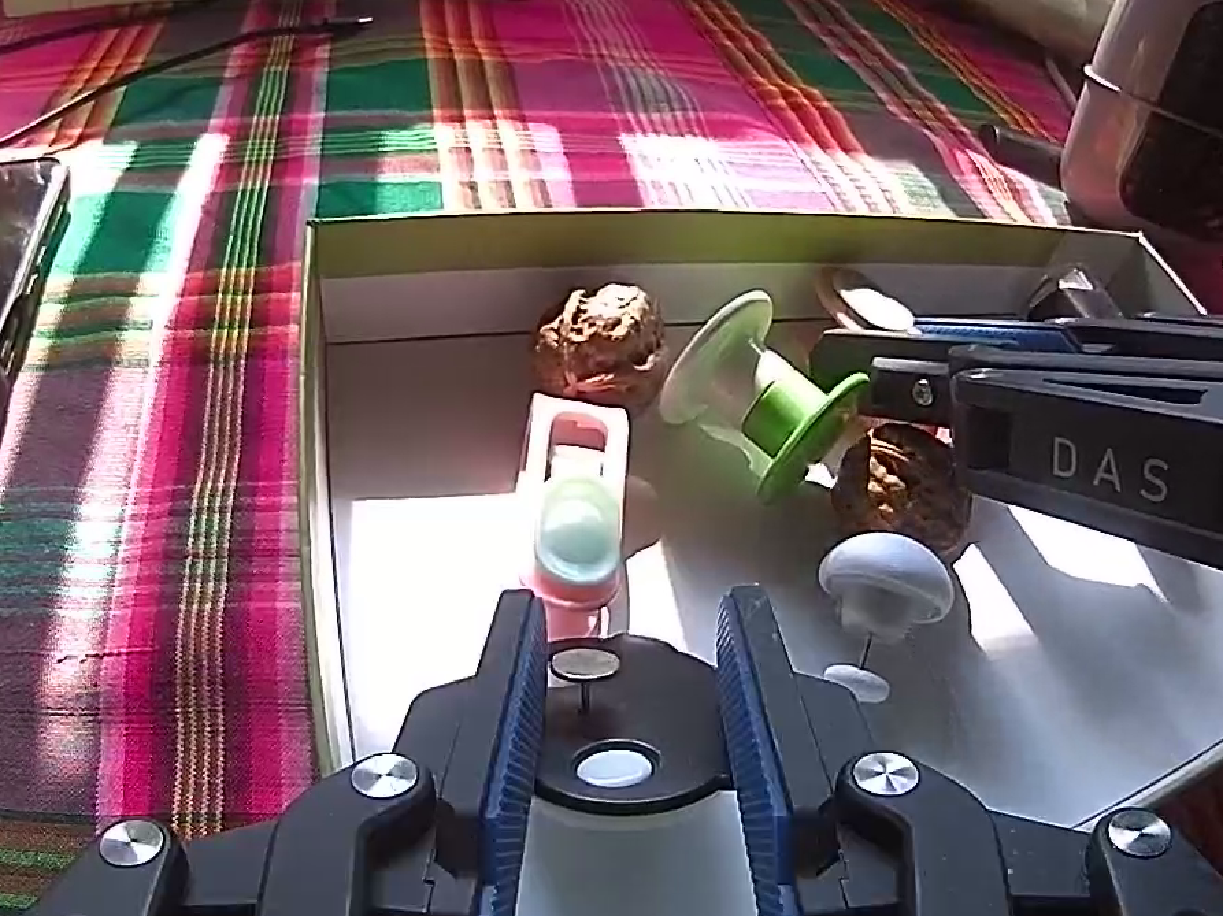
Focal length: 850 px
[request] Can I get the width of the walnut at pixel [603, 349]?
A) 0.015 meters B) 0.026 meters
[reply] B)
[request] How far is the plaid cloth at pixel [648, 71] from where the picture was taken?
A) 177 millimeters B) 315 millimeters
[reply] B)
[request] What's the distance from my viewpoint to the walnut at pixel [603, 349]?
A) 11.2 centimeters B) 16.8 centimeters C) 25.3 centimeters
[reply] B)
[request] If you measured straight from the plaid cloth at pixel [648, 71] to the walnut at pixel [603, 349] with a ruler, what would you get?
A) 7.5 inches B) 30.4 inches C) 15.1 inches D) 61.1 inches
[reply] A)
